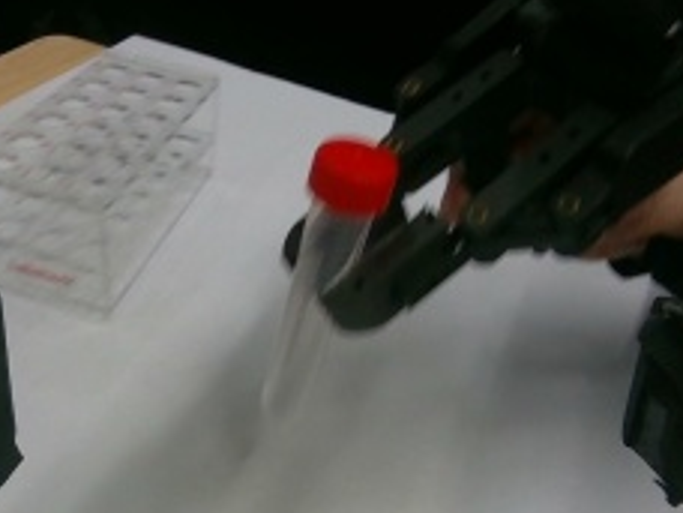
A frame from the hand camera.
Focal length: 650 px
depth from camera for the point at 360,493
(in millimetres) Approx. 278 millimetres.
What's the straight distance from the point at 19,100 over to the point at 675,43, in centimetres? Approx. 45.8 centimetres.
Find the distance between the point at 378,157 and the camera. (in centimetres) Approx. 16.6 centimetres.
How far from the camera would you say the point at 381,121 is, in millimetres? Approx. 550 millimetres.
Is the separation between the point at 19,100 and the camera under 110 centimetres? Yep.
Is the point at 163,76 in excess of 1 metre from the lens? Nope.
